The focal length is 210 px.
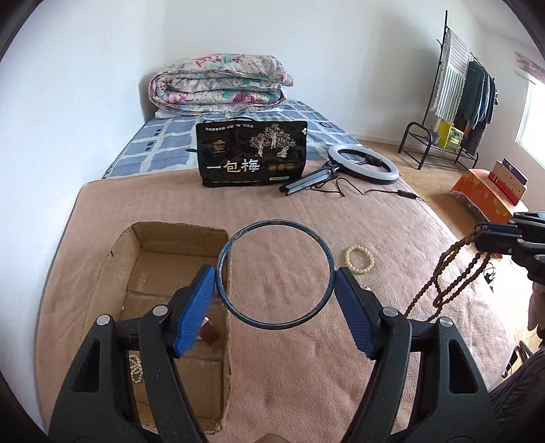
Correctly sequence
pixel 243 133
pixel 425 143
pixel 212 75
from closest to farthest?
pixel 243 133 → pixel 212 75 → pixel 425 143

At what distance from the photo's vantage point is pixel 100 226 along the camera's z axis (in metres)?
0.325

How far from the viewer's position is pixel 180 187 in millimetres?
448

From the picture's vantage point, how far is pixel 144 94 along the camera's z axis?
0.798 metres

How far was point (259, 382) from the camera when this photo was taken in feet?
0.627

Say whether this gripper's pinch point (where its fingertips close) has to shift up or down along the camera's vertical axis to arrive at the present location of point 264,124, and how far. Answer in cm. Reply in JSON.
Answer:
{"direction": "up", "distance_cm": 21.7}

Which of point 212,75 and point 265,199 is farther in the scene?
point 212,75

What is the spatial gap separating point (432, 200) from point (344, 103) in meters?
1.082

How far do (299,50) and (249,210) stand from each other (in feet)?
4.777

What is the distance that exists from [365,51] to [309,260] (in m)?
1.856

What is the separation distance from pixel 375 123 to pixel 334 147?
1.499 m

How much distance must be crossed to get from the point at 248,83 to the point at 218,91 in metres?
0.153

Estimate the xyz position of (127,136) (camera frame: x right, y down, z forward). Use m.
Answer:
(-0.607, -0.325, 0.674)

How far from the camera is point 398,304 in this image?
0.280m

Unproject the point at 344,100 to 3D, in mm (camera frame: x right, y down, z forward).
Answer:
(611, -989, 1550)

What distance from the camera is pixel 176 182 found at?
460 millimetres

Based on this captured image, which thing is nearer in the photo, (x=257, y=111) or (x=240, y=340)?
(x=240, y=340)

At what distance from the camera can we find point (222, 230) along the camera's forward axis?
0.285 m

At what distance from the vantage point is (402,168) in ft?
4.911

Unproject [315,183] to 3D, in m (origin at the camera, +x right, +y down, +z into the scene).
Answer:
(0.102, -0.078, 0.502)

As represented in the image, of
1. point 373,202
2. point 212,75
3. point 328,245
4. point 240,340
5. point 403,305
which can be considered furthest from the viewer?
point 212,75

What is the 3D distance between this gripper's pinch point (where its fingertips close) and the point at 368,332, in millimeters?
76

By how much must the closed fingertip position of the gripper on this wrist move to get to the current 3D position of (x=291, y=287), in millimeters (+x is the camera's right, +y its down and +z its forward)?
(26, 73, 169)

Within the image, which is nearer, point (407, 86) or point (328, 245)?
point (328, 245)

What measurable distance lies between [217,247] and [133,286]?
14.9cm

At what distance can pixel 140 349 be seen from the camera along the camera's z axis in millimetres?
49

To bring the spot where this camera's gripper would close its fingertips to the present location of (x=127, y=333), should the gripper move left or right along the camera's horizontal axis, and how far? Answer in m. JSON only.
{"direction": "left", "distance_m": 0.058}
